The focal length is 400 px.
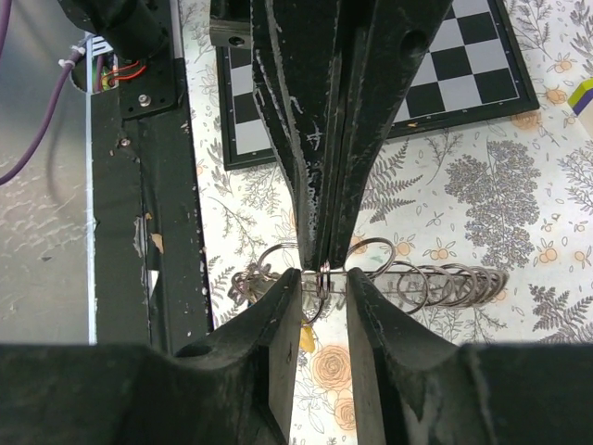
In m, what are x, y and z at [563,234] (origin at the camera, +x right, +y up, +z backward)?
(0.246, -0.011, -0.349)

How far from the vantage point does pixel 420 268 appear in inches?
14.51

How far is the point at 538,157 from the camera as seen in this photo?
1.225 feet

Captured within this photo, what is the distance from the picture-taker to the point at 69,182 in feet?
1.58

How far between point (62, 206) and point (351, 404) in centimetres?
38.3

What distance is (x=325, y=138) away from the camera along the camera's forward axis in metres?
0.12

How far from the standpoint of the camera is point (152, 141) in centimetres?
47.2

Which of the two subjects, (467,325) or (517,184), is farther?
(517,184)

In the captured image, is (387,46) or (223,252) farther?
(223,252)

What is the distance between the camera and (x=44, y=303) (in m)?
0.44

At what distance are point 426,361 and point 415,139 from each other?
37.1cm

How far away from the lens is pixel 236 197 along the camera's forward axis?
0.43 meters

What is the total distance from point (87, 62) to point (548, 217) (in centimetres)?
56.8

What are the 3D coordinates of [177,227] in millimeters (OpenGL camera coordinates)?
(-125, -6, -435)

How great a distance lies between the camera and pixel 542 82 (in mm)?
393

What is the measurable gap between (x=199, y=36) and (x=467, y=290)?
1.401 feet

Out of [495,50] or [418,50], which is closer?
[418,50]

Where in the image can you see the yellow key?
[307, 339]
